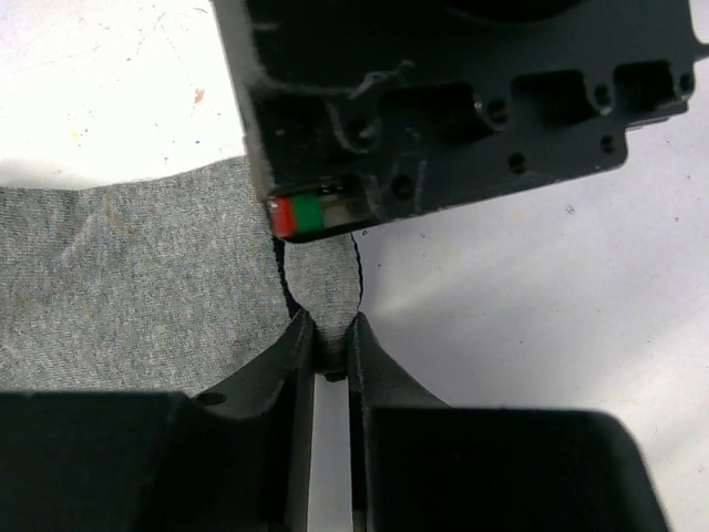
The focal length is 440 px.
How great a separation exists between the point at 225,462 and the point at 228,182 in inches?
5.01

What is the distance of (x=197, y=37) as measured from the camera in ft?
0.553

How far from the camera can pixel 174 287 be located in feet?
0.499

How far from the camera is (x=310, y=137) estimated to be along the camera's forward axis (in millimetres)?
53

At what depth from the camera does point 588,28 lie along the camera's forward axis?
6.2 cm

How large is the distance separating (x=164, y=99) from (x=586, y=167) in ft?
0.501

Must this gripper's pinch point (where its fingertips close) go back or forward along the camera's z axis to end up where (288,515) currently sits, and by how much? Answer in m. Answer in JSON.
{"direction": "back", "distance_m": 0.067}

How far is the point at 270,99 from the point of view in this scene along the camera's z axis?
0.050 m

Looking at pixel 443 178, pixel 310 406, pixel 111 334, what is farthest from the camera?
pixel 111 334

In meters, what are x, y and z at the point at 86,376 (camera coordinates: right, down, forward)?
(-0.088, 0.035, 0.141)

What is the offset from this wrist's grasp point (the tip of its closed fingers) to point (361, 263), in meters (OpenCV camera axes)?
(0.009, -0.020, 0.013)

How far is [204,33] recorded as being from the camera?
0.169m

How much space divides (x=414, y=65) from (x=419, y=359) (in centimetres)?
12.3

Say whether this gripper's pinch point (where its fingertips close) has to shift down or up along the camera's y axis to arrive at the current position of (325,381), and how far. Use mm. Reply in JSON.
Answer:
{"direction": "down", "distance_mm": 23}

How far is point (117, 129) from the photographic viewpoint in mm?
161

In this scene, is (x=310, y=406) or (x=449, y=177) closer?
(x=449, y=177)

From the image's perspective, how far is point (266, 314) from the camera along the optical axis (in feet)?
0.491

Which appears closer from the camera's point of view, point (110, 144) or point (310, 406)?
point (310, 406)

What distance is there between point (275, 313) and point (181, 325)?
0.106 ft

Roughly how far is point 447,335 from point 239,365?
0.075 meters

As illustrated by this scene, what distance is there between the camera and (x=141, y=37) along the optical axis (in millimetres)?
167

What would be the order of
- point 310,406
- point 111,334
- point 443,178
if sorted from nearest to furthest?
point 443,178
point 310,406
point 111,334

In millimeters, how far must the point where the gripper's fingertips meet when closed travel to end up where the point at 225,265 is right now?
44

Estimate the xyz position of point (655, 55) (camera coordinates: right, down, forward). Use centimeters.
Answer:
(4.8, -3.4, 6.8)

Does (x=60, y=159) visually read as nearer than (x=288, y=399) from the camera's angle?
No

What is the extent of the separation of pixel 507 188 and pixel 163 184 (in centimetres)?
13.4

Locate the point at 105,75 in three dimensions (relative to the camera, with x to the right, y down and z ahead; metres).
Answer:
(-0.094, -0.074, 0.164)
